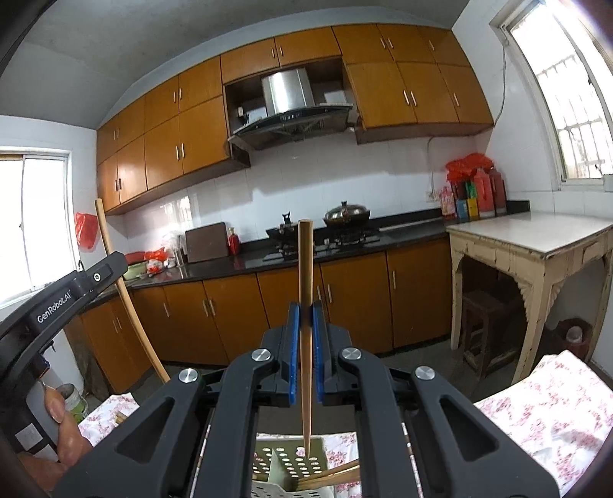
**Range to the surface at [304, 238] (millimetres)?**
106 millimetres.

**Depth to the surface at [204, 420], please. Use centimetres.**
6 centimetres.

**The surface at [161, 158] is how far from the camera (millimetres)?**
1529 millimetres.

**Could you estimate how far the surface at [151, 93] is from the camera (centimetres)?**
144 centimetres.

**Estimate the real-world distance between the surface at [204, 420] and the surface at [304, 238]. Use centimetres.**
8 centimetres.

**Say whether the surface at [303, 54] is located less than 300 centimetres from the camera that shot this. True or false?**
True.

